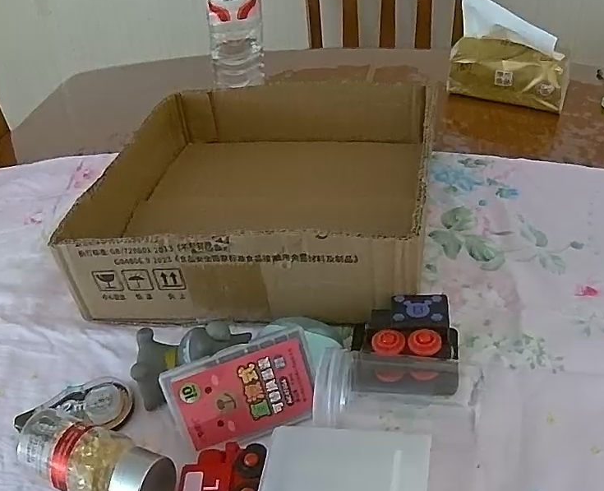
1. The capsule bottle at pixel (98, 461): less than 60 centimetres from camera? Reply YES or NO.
YES
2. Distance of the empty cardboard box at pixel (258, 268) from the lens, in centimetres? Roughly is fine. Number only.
39
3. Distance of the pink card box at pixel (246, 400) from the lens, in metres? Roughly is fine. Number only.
0.35
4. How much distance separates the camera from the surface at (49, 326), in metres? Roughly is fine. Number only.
0.45
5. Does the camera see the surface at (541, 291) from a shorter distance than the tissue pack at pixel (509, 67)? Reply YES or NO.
YES
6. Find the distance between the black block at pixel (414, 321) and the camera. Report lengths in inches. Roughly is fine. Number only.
14
